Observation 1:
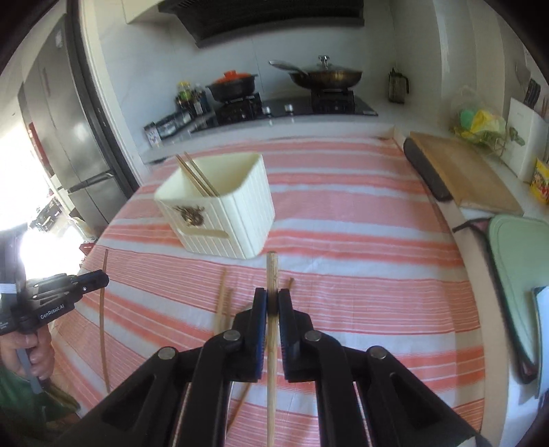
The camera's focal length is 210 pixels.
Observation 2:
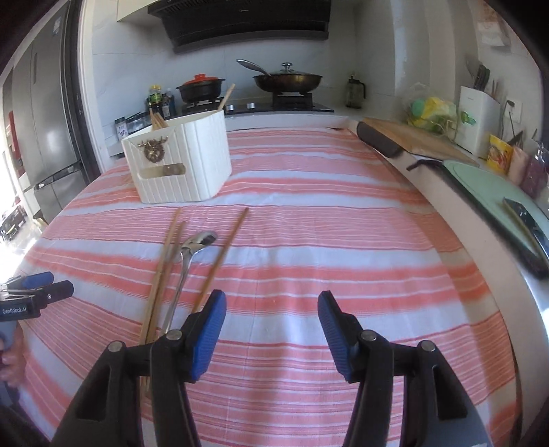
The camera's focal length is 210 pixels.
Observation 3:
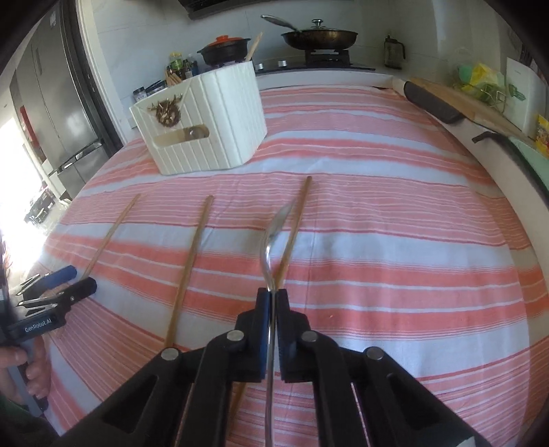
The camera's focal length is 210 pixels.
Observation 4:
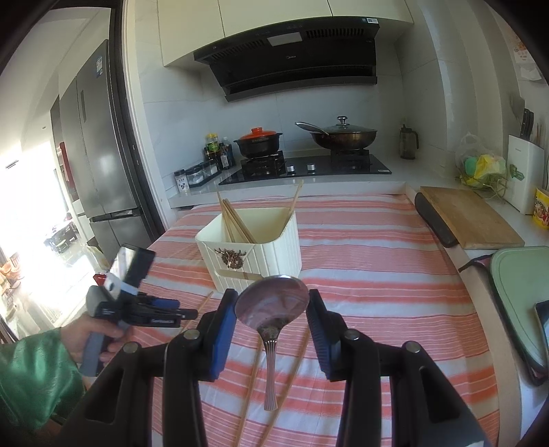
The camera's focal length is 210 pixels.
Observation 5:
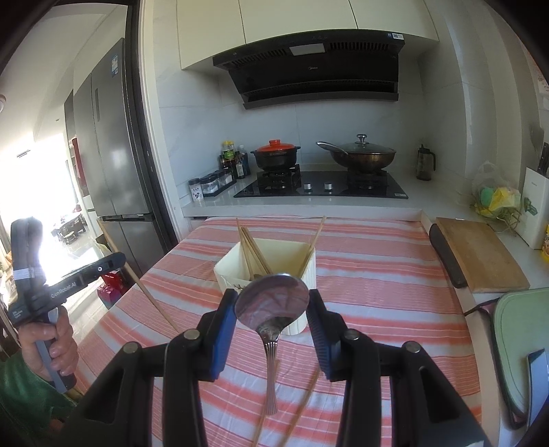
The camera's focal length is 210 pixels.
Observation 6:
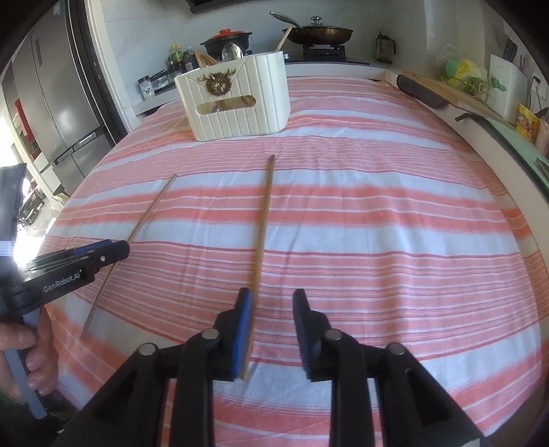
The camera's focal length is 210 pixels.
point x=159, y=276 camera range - 6.3 in
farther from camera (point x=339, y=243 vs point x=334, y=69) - Point x=334, y=69
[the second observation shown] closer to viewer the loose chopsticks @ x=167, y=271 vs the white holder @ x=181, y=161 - The loose chopsticks
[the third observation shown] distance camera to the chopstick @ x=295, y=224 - 6.8 in
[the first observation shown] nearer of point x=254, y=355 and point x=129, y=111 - Point x=254, y=355
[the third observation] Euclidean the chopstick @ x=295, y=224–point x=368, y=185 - 3.4 in
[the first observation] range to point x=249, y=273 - 12.2 in
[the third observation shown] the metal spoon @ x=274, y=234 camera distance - 6.7 in
